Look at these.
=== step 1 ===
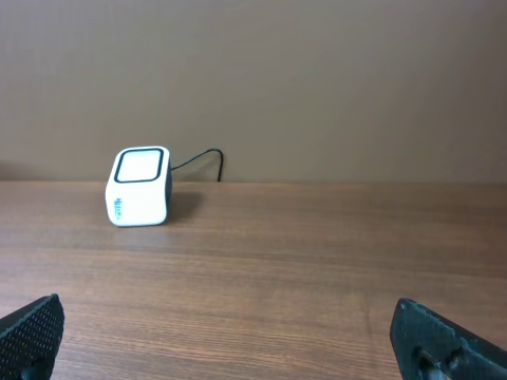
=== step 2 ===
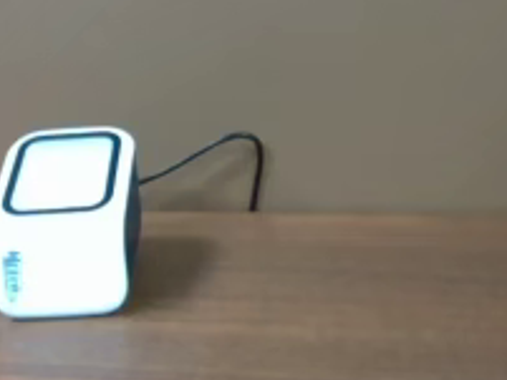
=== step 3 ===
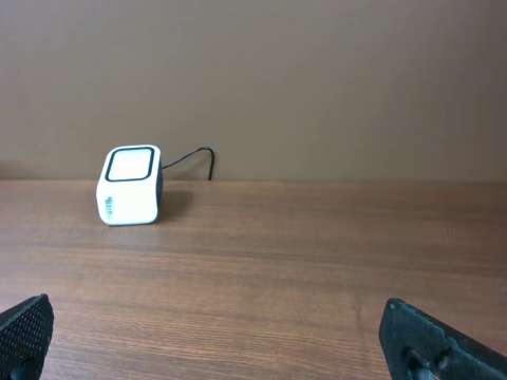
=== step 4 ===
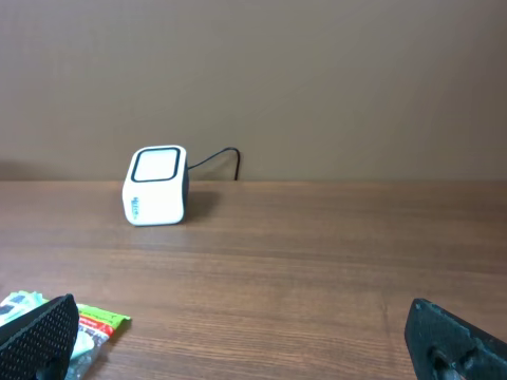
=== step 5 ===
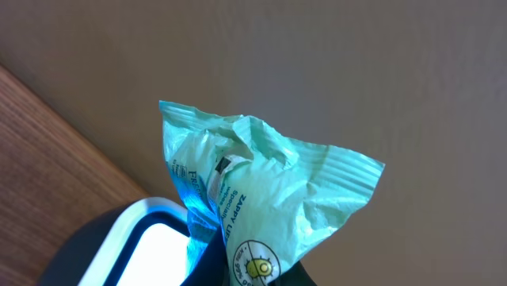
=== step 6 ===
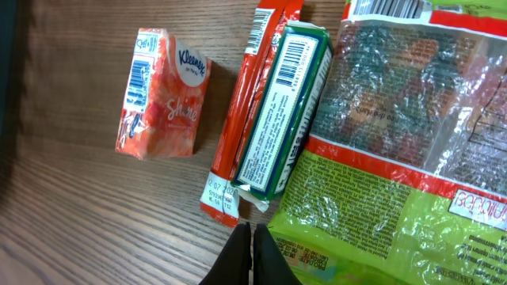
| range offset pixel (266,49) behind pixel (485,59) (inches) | 1.9 |
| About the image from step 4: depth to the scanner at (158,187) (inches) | 19.5 |
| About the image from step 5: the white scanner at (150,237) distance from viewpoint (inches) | 5.0 |
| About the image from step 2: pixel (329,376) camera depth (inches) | 17.2 |
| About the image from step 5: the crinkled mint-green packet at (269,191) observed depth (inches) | 2.9 |
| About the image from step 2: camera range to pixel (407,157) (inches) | 24.0 |
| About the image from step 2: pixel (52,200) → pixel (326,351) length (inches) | 7.8 |
